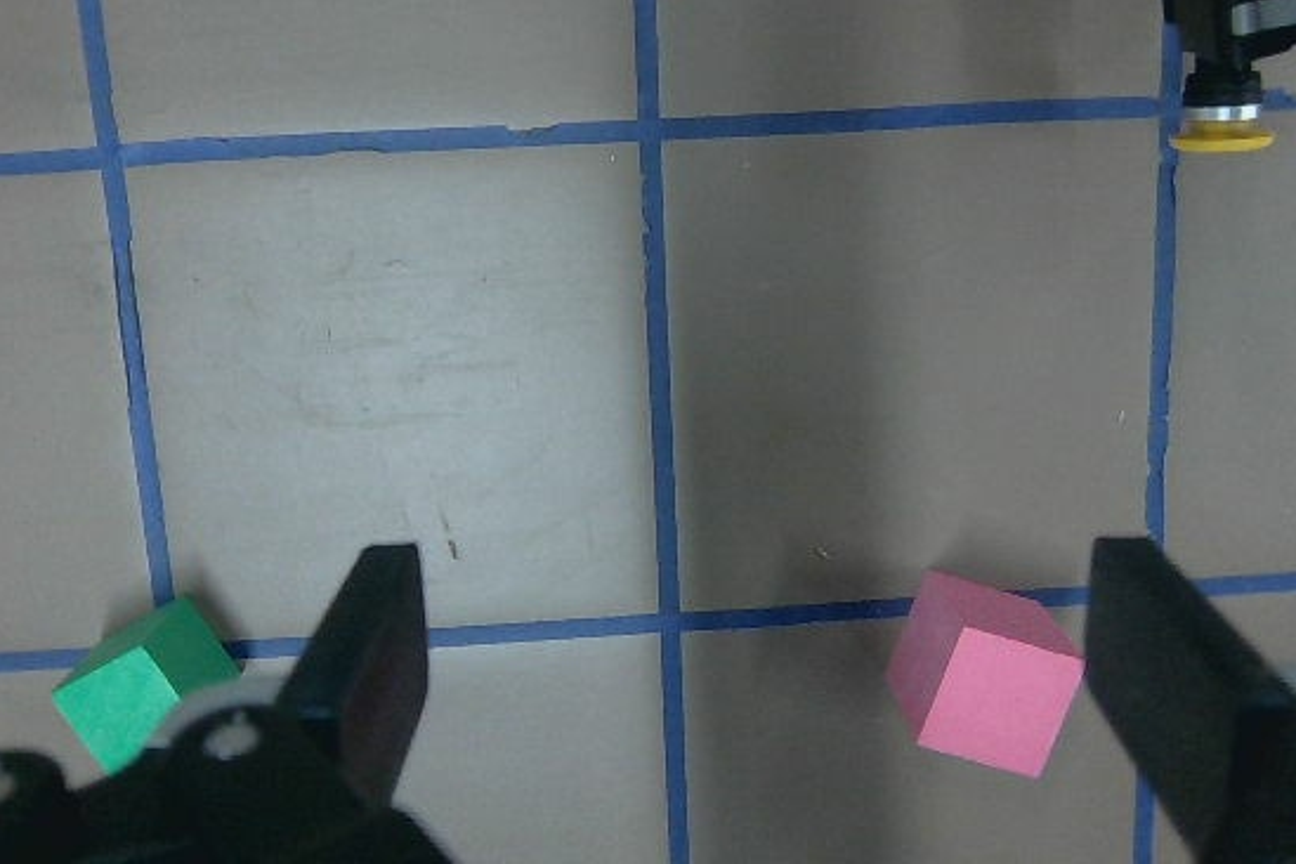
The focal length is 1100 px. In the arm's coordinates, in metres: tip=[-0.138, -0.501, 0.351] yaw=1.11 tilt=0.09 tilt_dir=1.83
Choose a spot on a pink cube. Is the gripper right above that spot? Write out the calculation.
Pink cube: pixel (983, 676)
Where the gripper would land: (667, 264)
Gap right in the image ≈ 0.136 m
Gap up in the image ≈ -0.182 m
Image right, in the arm's axes = (cos(yaw), sin(yaw)) = (cos(1.11), sin(1.11)) = (0.445, 0.896)
Image up, in the arm's axes = (-sin(yaw), cos(yaw)) = (-0.896, 0.445)
Move = gap right × image right + gap up × image up = 0.136 × (0.445, 0.896) + (-0.182) × (-0.896, 0.445) = (0.224, 0.041) m
New position = tip + move = (-0.138, -0.501) + (0.224, 0.041) = (0.086, -0.460) m
Distance to move = √(0.224² + 0.041²) = 0.228 m
Lined up (within 0.02 m)? 0.228 ≥ 0.02, so no
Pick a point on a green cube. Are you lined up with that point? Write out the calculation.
Green cube: pixel (161, 657)
Where the gripper would land: (667, 264)
Gap right in the image ≈ -0.232 m
Gap up in the image ≈ -0.169 m
Image right, in the arm's axes = (cos(yaw), sin(yaw)) = (cos(1.11), sin(1.11)) = (0.445, 0.896)
Image up, in the arm's axes = (-sin(yaw), cos(yaw)) = (-0.896, 0.445)
Move = gap right × image right + gap up × image up = -0.232 × (0.445, 0.896) + (-0.169) × (-0.896, 0.445) = (0.048, -0.283) m
New position = tip + move = (-0.138, -0.501) + (0.048, -0.283) = (-0.090, -0.784) m
Distance to move = √(0.048² + (-0.283)²) = 0.287 m
Lined up (within 0.02 m)? 0.287 ≥ 0.02, so no
